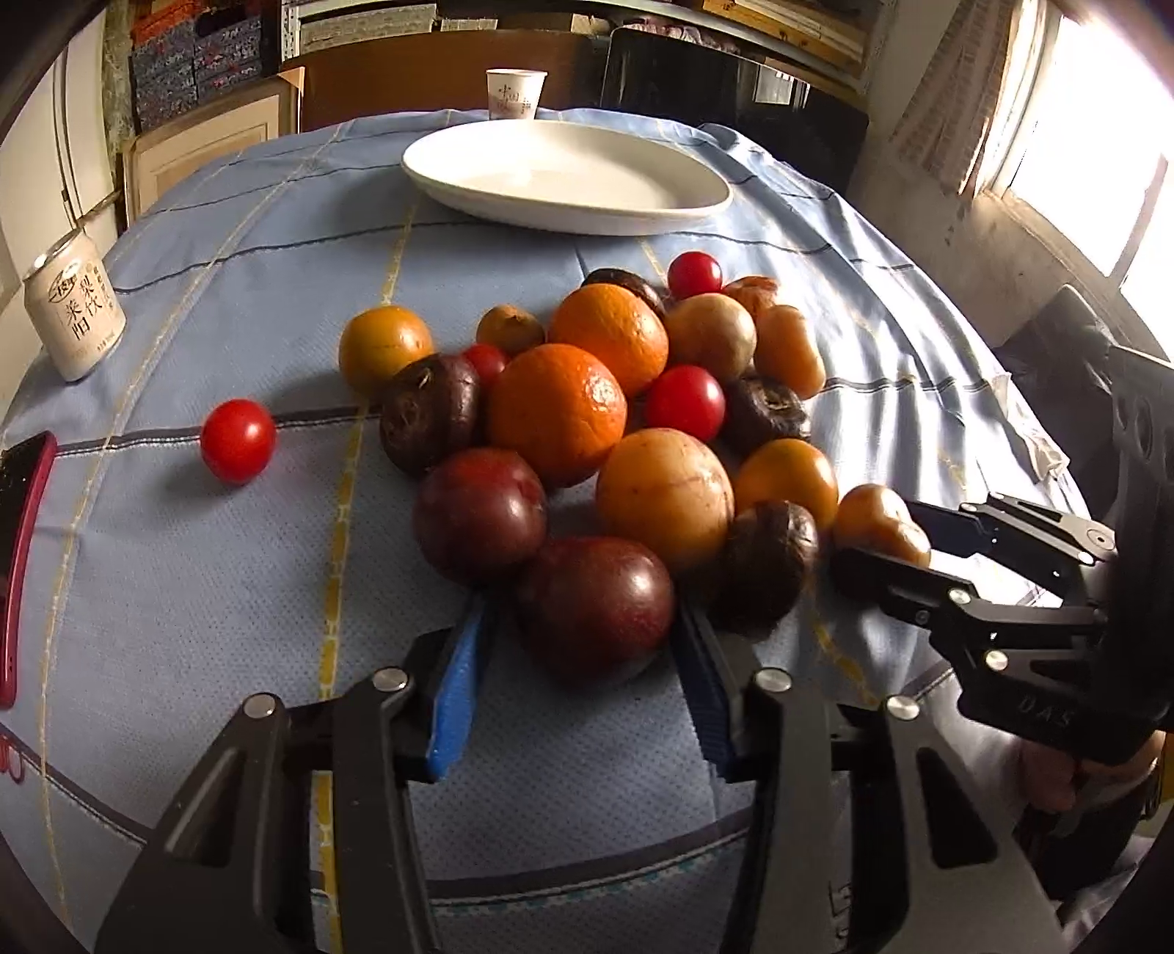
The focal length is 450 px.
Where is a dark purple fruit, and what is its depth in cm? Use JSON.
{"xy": [596, 605], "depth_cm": 9.6}
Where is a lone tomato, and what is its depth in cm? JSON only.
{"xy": [237, 439], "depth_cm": 12.2}
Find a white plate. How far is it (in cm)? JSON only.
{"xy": [565, 175], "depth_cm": 32.4}
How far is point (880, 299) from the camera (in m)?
0.28
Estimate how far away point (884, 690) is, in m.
0.12
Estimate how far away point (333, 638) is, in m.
0.11
